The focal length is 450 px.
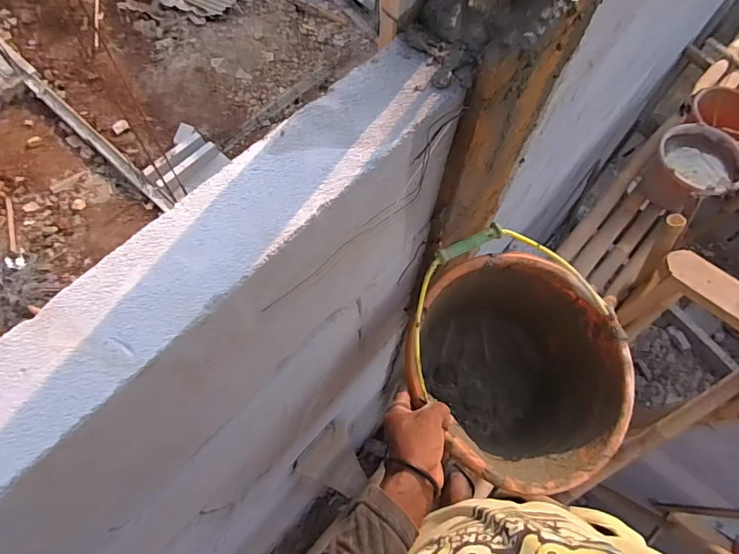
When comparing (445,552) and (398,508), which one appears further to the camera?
(398,508)

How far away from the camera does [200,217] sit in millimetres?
281

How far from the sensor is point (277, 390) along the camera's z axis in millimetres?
476

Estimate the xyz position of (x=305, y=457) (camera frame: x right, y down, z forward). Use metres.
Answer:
(-0.151, 0.424, 1.044)

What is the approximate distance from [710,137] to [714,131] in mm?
25

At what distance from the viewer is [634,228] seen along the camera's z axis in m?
1.71

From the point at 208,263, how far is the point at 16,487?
0.15 meters

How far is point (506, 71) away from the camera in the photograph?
324 mm

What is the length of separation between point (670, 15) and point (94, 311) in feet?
8.44

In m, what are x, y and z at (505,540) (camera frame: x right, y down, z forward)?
(0.104, 0.202, 0.341)

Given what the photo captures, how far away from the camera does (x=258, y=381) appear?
0.42 m

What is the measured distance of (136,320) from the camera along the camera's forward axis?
0.831ft

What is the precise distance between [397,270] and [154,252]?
1.025 feet

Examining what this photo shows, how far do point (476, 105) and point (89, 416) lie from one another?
325 millimetres

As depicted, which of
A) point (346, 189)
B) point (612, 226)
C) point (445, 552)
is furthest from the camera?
point (612, 226)

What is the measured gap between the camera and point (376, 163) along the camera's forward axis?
0.30 meters

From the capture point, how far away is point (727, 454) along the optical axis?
183.2 cm

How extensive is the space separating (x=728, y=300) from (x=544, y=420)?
93.1 centimetres

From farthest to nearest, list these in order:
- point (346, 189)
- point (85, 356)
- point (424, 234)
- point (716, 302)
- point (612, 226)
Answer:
point (612, 226) > point (716, 302) > point (424, 234) > point (346, 189) > point (85, 356)

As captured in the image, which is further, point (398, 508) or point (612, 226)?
point (612, 226)

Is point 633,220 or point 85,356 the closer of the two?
point 85,356

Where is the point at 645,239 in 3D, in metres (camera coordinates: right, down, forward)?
(1.061, -0.146, 1.714)

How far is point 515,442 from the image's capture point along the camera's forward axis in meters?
0.67
